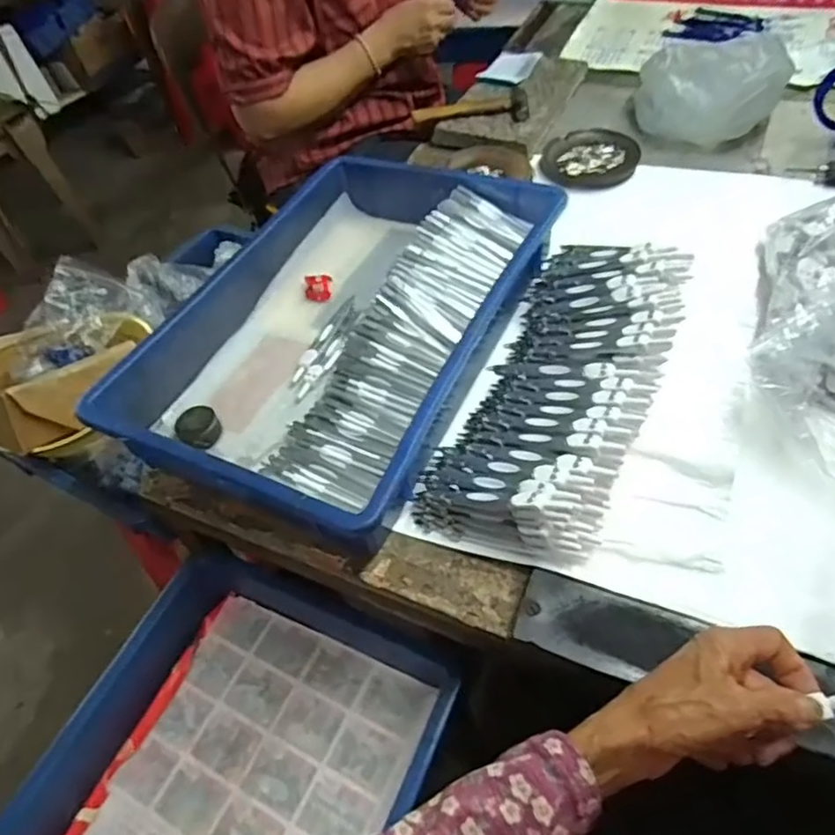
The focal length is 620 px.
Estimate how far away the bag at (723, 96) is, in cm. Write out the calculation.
Endpoints: (635, 90), (784, 89)
Actual size ≈ 19.7 cm
Apparent size = sqrt((784 - 635)^2 + (90 - 89)^2) = 149 px
Depth = focal length * actual size / apparent size = 620 * 19.7 / 149 = 82.0 cm
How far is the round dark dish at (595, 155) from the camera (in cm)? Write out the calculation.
Endpoints: (539, 159), (640, 159)
Actual size ≈ 12.8 cm
Apparent size = 640 - 539 = 101 px
Depth = focal length * actual size / apparent size = 620 * 12.8 / 101 = 78.6 cm
